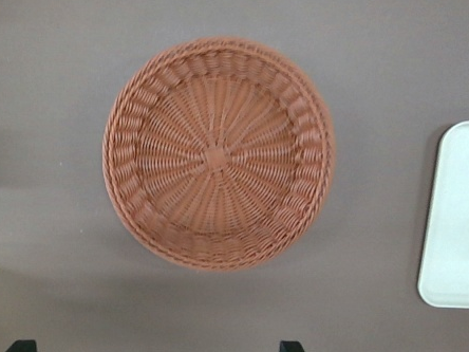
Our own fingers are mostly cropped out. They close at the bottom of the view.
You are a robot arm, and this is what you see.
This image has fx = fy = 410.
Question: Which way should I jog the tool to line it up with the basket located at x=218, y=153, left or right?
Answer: right

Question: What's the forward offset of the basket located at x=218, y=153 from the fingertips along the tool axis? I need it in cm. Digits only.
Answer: 41.1

